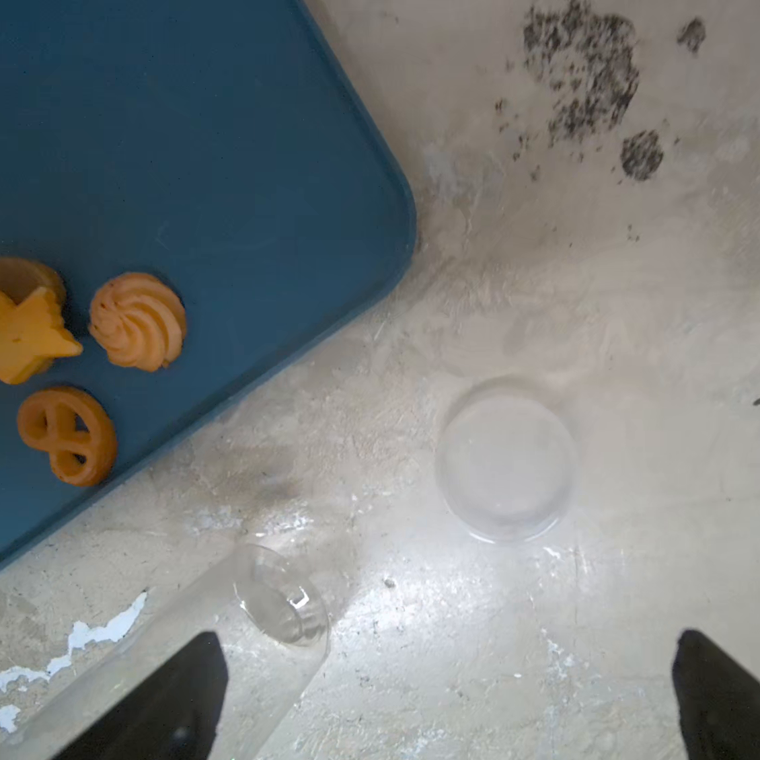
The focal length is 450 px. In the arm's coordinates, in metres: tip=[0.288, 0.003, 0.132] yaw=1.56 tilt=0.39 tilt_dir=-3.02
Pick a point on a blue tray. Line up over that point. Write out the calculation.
Blue tray: pixel (101, 138)
Where the gripper would land: (462, 495)
Gap right in the picture ≈ -0.163 m
Gap up in the picture ≈ 0.151 m
Picture right, in the arm's axes = (cos(yaw), sin(yaw)) = (cos(1.56), sin(1.56)) = (0.011, 1.000)
Picture up, in the arm's axes = (-sin(yaw), cos(yaw)) = (-1.000, 0.011)
Move = gap right × picture right + gap up × picture up = -0.163 × (0.011, 1.000) + 0.151 × (-1.000, 0.011) = (-0.153, -0.161) m
Target = tip + move = (0.288, 0.003) + (-0.153, -0.161) = (0.135, -0.158) m
Distance to move = √((-0.153)² + (-0.161)²) = 0.222 m
Lined up before the move (within 0.02 m)? 0.222 ≥ 0.02, so no
